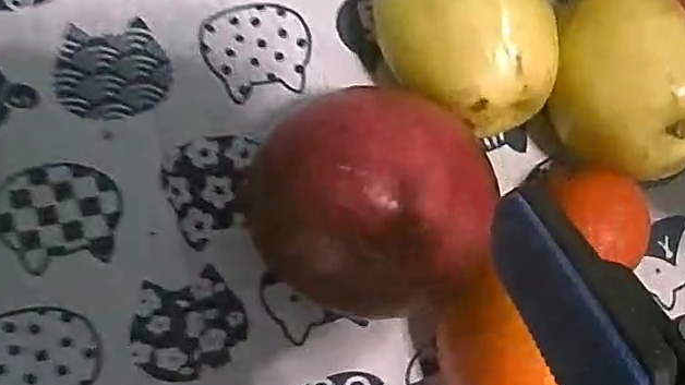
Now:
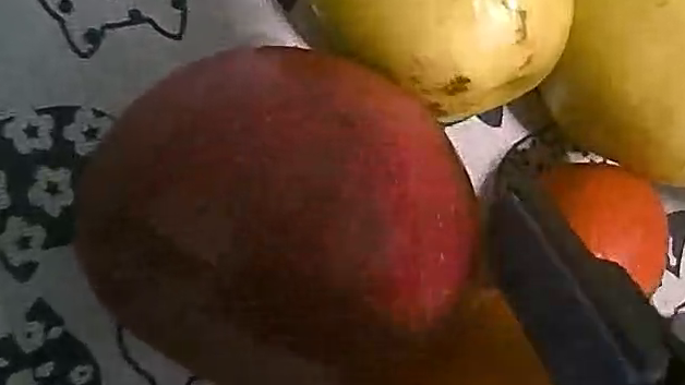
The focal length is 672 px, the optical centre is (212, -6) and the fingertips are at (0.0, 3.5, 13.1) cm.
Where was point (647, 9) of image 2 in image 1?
[609, 51]
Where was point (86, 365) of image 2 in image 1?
[238, 312]
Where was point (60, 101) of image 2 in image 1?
[223, 133]
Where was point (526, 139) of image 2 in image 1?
[546, 161]
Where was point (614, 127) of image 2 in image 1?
[595, 136]
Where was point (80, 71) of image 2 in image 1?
[236, 113]
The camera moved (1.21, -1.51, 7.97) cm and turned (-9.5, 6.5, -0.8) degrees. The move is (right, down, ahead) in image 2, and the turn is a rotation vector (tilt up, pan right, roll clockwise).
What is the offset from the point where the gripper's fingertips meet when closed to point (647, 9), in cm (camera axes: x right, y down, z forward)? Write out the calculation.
Match in image 1: (609, 51)
Lens distortion: large, but it has little effect on this depth
Corrected for the turn = (609, 51) rotated by (9.5, -6.5, 0.8) degrees = (512, -56)
Parallax in x = 512 - 647 = -135 px
Pixels from centre = 512 - 212 = 300 px
Depth = (focal length × move right - pixels from centre × move ahead) / parallax = (672 × 1.21 - 300 × 7.97) / (-135) = (813.12 - 2391) / (-135) = -1577.88 / (-135) = 11.7 cm
Right of the camera ≈ 8.9 cm
Down from the camera ≈ 0.3 cm
From the fingertips = (right, down, depth) - fingertips = (8.9, 0.3, 11.7) - (0.0, 3.5, 13.1) = (8.9, -3.2, -1.4) cm
Is that point where the fingertips would close? no
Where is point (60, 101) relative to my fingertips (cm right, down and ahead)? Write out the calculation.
Match in image 1: (223, 133)
Lens distortion: small
Corrected for the turn = (223, 133) rotated by (9.5, -6.5, 0.8) degrees = (146, 20)
Parallax in x = 146 - 60 = 86 px
Pixels from centre = 146 - 212 = -66 px
Depth = (focal length × move right - pixels from centre × move ahead) / parallax = (672 × 1.21 - (-66) × 7.97) / 86 = (813.12 - (-526.02)) / 86 = 1339.14 / 86 = 15.6 cm
Right of the camera = (x - centre x) × depth / focal length = (60 - 212) × 15.6 / 672 = -3.5 cm
Down from the camera = (y - centre y) × depth / focal length = (101 - (-6)) × 15.6 / 672 = 2.5 cm
From the fingertips = (right, down, depth) - fingertips = (-3.5, 2.5, 15.6) - (0.0, 3.5, 13.1) = (-3.5, -1.0, 2.5) cm
Is that point where the fingertips would close? no
